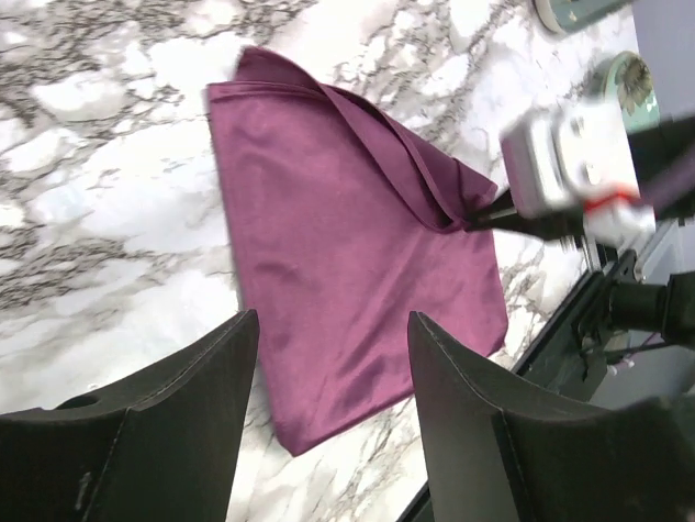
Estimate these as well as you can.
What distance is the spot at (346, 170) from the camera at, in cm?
31.0 centimeters
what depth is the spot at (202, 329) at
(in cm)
24.9 centimeters
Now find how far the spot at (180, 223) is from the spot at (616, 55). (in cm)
63.0 centimeters
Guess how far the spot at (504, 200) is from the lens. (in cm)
29.7 centimeters
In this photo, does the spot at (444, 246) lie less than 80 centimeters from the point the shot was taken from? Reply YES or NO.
YES
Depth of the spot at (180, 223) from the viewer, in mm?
240 millimeters
